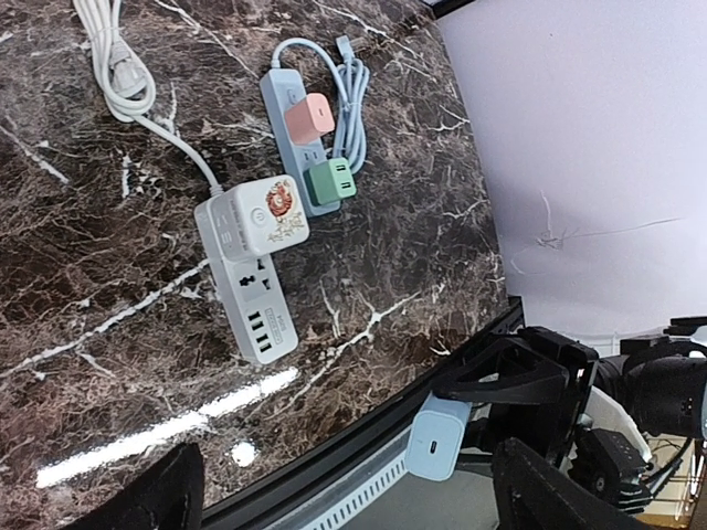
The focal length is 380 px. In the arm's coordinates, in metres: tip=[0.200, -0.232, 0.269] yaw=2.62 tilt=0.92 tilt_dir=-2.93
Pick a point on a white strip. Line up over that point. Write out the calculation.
White strip: at (249, 256)
Where the gripper would land: (136, 366)
Gap right in the picture ≈ 0.071 m
Gap up in the picture ≈ 0.091 m
Picture right, in the arm's axes = (cos(yaw), sin(yaw)) = (cos(2.62), sin(2.62)) = (-0.867, 0.498)
Picture up, in the arm's axes = (-sin(yaw), cos(yaw)) = (-0.498, -0.867)
Move = gap right * picture right + gap up * picture up = 0.071 * (-0.867, 0.498) + 0.091 * (-0.498, -0.867) = (-0.107, -0.044) m
Target = tip + move = (0.200, -0.232) + (-0.107, -0.044) = (0.093, -0.276) m
Distance to move = sqrt((-0.107)^2 + (-0.044)^2) = 0.116 m
Lined up before the move (within 0.02 m)? 0.116 >= 0.02, so no
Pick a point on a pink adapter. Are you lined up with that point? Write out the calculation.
Pink adapter: at (308, 115)
Where the gripper would land: (136, 366)
Gap right in the picture ≈ 0.130 m
Gap up in the picture ≈ 0.239 m
Picture right, in the arm's axes = (cos(yaw), sin(yaw)) = (cos(2.62), sin(2.62)) = (-0.867, 0.498)
Picture up, in the arm's axes = (-sin(yaw), cos(yaw)) = (-0.498, -0.867)
Move = gap right * picture right + gap up * picture up = 0.130 * (-0.867, 0.498) + 0.239 * (-0.498, -0.867) = (-0.232, -0.142) m
Target = tip + move = (0.200, -0.232) + (-0.232, -0.142) = (-0.032, -0.374) m
Distance to move = sqrt((-0.232)^2 + (-0.142)^2) = 0.272 m
Lined up (within 0.02 m)? 0.272 >= 0.02, so no
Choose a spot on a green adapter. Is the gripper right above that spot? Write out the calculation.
Green adapter: at (331, 181)
Where the gripper would land: (136, 366)
Gap right in the picture ≈ 0.159 m
Gap up in the picture ≈ 0.173 m
Picture right, in the arm's axes = (cos(yaw), sin(yaw)) = (cos(2.62), sin(2.62)) = (-0.867, 0.498)
Picture up, in the arm's axes = (-sin(yaw), cos(yaw)) = (-0.498, -0.867)
Move = gap right * picture right + gap up * picture up = 0.159 * (-0.867, 0.498) + 0.173 * (-0.498, -0.867) = (-0.224, -0.071) m
Target = tip + move = (0.200, -0.232) + (-0.224, -0.071) = (-0.024, -0.303) m
Distance to move = sqrt((-0.224)^2 + (-0.071)^2) = 0.235 m
Lined up (within 0.02 m)? 0.235 >= 0.02, so no
